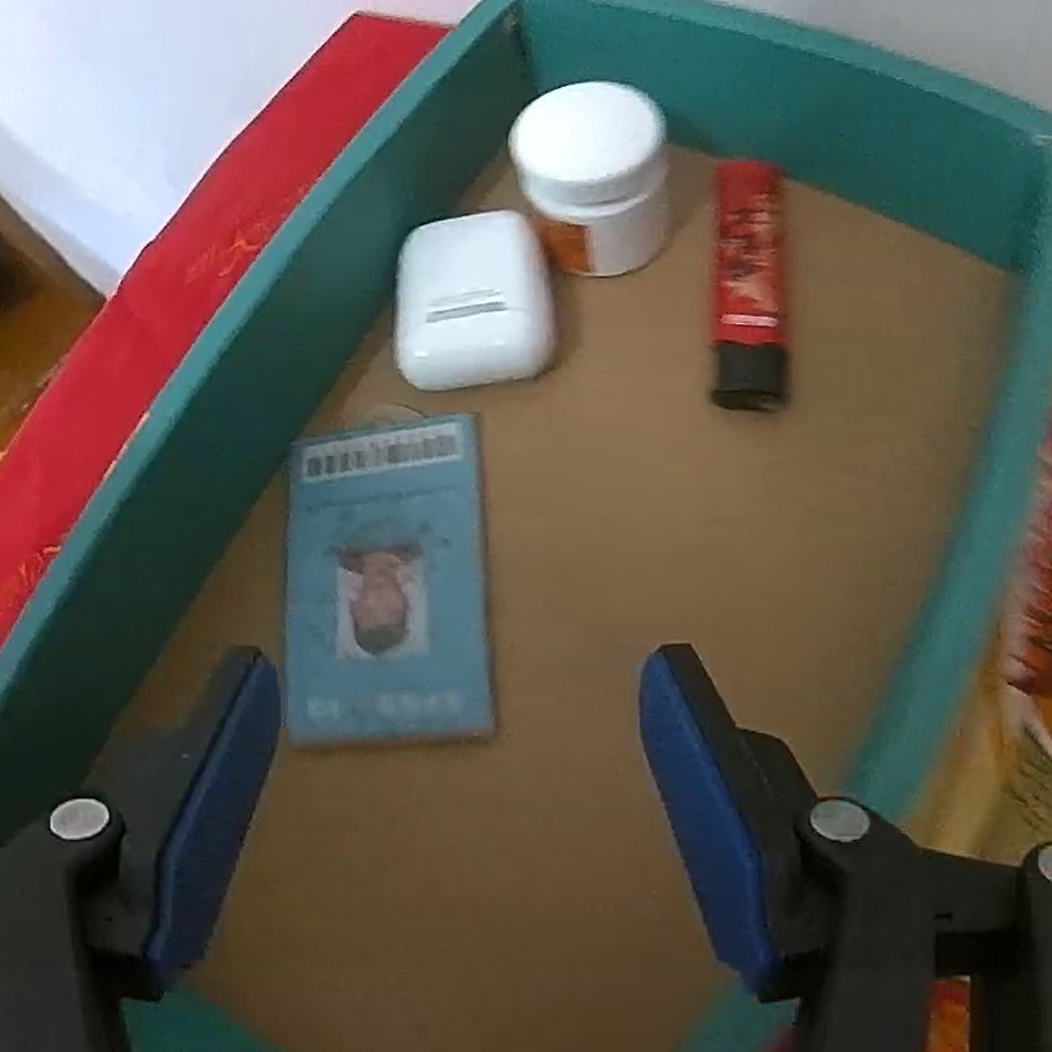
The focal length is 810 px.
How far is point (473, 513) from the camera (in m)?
0.21
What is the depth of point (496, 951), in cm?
16.3
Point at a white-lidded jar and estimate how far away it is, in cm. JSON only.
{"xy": [587, 148], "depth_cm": 20.0}
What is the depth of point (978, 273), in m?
0.20
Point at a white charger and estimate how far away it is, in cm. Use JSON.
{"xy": [471, 284], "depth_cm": 21.7}
